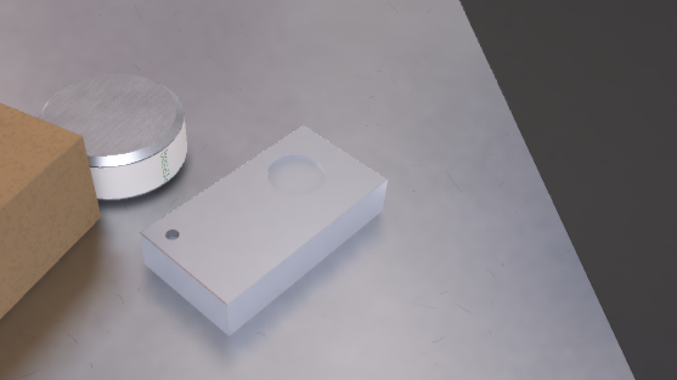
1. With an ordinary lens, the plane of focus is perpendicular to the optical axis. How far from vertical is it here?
45°
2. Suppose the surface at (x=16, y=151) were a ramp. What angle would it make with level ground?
0°
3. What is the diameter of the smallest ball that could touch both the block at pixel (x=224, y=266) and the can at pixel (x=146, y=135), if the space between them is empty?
0.038 meters
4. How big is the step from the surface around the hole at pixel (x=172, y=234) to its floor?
0.006 meters
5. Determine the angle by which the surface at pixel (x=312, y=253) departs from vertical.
0°
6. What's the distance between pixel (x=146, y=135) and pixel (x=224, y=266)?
0.103 meters
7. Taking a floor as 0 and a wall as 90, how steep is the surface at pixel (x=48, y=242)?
90°
